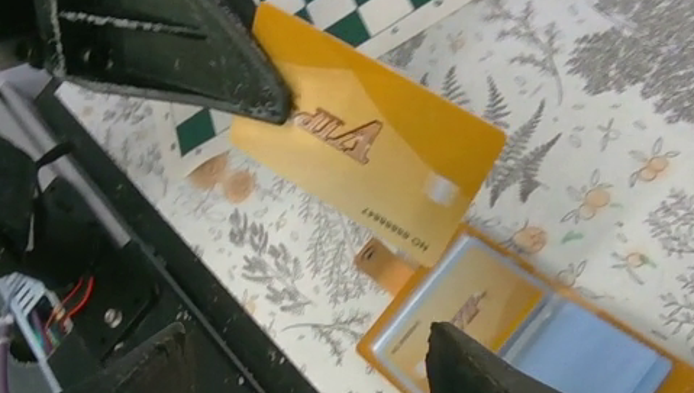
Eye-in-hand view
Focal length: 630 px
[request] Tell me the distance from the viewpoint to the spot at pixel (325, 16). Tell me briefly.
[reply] 528 millimeters from the camera.
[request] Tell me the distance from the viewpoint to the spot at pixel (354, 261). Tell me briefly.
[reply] 416 millimeters from the camera.
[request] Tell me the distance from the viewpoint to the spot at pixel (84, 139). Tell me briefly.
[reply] 602 millimeters from the camera.
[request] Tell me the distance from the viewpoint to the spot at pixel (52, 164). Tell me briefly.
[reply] 589 millimeters from the camera.
